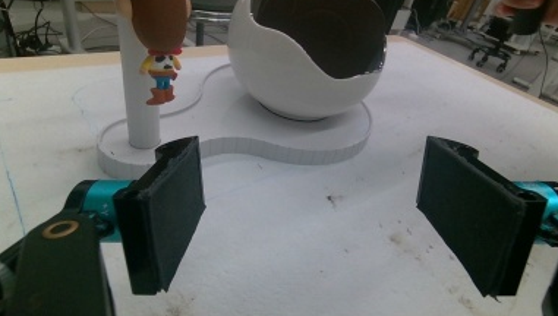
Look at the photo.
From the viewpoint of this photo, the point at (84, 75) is 299 millimeters away.
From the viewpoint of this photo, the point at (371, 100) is 400 millimeters away.
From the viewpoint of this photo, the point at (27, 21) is 1776 millimeters away.
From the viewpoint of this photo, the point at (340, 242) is 203 millimeters away.
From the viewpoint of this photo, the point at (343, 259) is 193 millimeters away.
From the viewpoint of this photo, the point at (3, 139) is 212 millimeters away.
